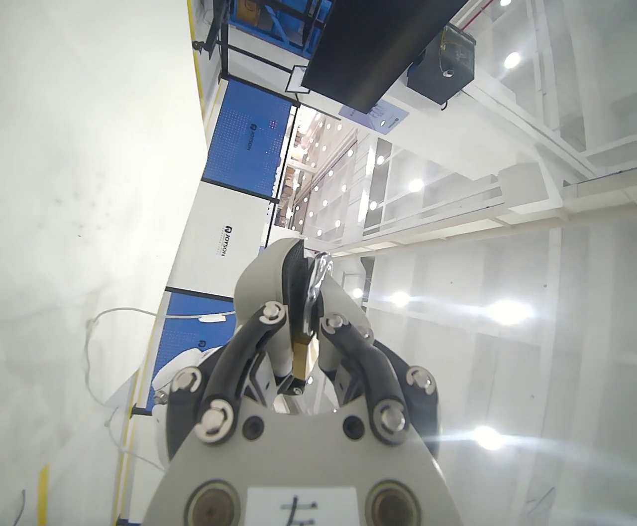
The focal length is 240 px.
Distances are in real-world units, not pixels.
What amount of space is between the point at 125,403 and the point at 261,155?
3.529 m

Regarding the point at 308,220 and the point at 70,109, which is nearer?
the point at 70,109

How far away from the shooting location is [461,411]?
6.896 m

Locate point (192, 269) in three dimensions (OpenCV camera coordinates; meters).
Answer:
(-1.536, 0.088, 3.100)

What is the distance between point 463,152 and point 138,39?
4.982 m

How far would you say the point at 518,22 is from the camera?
539.7 centimetres

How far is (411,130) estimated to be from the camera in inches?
144.45

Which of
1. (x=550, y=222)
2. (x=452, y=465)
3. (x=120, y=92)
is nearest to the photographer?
(x=120, y=92)

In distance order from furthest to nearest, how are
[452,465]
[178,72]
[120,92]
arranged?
[452,465]
[178,72]
[120,92]

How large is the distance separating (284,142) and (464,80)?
97.42 inches

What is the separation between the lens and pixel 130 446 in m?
2.910

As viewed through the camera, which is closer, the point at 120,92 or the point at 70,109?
the point at 70,109

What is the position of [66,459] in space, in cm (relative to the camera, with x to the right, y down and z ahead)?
(-184.7, 149.3, 157.6)

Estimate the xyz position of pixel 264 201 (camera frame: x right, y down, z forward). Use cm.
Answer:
(-62.2, -85.1, 331.6)

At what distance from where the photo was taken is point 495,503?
5373 mm

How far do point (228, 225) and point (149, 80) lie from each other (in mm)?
3097

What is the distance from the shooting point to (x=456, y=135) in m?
3.591

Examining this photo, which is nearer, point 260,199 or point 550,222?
point 260,199

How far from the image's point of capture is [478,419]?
651.8 centimetres

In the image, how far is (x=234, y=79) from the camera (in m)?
3.173

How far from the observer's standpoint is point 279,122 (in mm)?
3363

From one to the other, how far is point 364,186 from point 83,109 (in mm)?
8693

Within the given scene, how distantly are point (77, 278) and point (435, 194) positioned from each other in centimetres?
830.3
